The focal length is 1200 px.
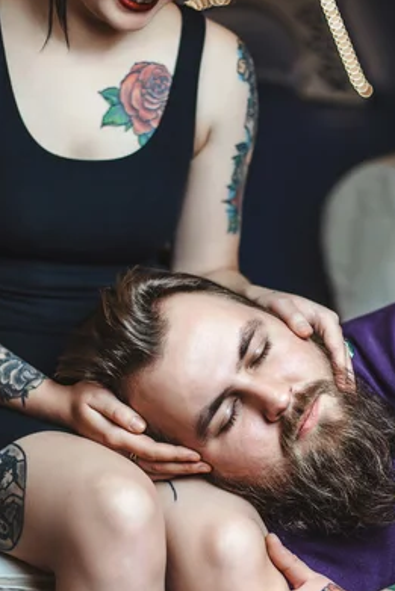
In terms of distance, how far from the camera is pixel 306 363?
50.6 inches

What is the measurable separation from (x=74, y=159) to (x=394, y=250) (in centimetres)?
123

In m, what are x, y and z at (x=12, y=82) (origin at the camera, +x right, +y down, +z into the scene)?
(-0.22, -0.25, 1.42)

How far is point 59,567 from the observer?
119 cm

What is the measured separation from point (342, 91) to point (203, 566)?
6.35 ft

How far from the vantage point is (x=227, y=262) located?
160 cm

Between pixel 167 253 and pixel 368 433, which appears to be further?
pixel 167 253

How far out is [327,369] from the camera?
1.30 m

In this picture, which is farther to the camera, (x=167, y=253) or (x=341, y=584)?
(x=167, y=253)

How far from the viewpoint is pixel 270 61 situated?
9.32 feet

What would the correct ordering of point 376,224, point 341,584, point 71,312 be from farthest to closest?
point 376,224 > point 71,312 > point 341,584

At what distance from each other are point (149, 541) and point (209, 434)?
0.52 feet

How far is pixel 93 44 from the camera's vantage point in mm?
1462

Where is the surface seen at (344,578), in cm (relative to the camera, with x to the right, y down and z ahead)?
(15, 30, 124)

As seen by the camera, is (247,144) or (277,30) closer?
(247,144)

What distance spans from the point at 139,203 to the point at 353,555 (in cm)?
52

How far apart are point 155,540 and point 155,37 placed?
665mm

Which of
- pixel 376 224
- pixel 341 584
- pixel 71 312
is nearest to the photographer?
pixel 341 584

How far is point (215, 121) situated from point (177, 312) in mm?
353

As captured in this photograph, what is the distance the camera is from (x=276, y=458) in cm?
125

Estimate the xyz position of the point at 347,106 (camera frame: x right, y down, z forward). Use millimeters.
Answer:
(363, -458, 2926)

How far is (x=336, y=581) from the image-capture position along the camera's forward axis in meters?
1.23

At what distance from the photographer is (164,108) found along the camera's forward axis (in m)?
1.51
